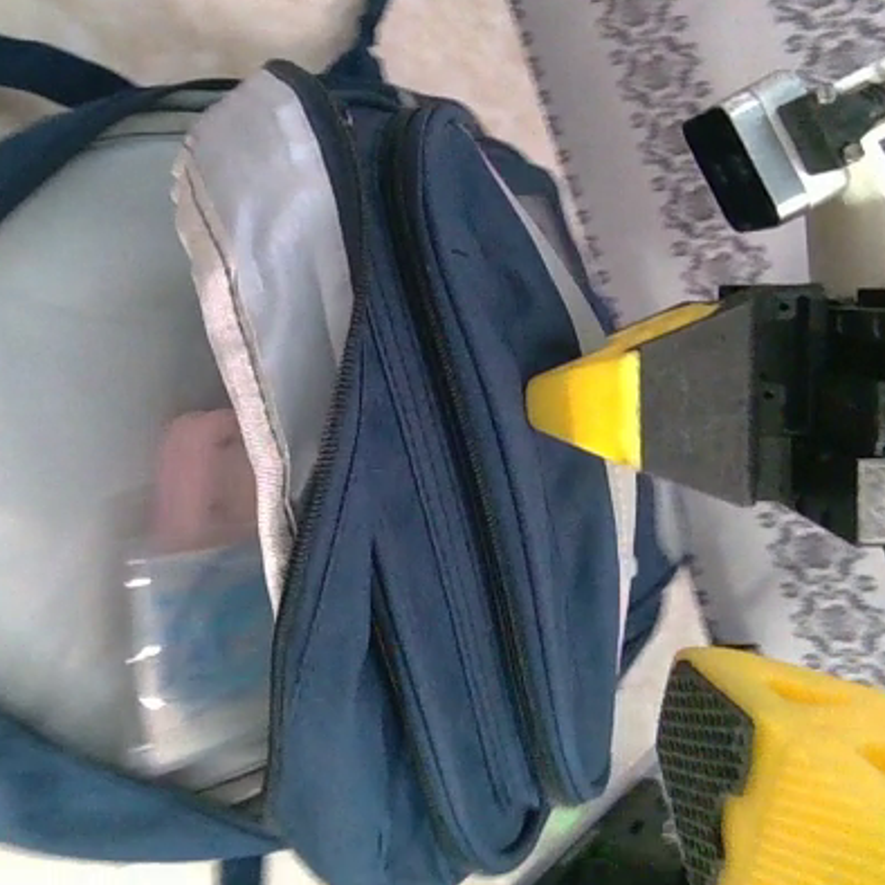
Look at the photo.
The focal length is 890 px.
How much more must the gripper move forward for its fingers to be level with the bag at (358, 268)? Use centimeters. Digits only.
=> 15.2
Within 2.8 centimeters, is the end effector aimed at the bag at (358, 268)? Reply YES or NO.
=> YES
